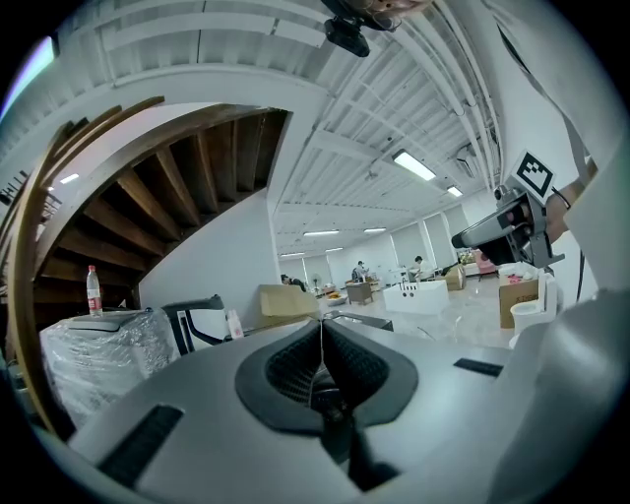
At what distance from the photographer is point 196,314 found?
0.98 meters

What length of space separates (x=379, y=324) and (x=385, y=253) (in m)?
5.09

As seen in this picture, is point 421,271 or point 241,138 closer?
point 241,138

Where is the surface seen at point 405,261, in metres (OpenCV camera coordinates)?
(3.556, 0.481, 5.392)

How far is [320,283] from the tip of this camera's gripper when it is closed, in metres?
6.02

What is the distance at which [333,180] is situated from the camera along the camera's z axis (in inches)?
94.05

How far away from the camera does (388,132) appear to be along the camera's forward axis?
4.708ft

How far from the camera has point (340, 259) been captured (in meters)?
6.38

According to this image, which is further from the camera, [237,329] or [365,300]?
[365,300]

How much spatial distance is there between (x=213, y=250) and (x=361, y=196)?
9.825ft

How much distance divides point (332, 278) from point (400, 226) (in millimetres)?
3561

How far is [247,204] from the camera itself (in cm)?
188.4

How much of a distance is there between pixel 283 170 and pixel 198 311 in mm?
1686

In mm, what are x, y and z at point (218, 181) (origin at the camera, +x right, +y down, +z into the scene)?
(-1018, -704, 1289)

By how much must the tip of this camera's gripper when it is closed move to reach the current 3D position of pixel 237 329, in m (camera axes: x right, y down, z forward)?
(-0.312, 0.257, 0.382)

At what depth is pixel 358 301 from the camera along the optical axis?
15.621ft

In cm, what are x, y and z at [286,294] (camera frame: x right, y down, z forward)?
(-29.0, 45.1, 141.1)

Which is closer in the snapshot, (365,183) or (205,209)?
(205,209)

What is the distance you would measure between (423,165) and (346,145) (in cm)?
116.0

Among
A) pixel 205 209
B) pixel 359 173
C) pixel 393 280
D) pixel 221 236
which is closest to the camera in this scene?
pixel 205 209

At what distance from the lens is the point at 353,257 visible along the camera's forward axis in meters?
6.22

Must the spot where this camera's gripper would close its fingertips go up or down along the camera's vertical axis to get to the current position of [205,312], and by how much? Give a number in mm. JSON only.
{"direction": "down", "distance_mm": 488}

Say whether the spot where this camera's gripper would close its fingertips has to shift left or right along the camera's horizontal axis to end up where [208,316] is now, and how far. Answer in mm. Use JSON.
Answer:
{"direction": "left", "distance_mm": 937}

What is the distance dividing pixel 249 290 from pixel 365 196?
298.3 cm

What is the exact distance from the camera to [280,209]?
9.147 ft

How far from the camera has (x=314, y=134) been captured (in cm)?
114.5

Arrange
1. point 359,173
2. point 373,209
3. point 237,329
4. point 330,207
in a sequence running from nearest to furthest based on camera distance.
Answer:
point 237,329, point 359,173, point 330,207, point 373,209
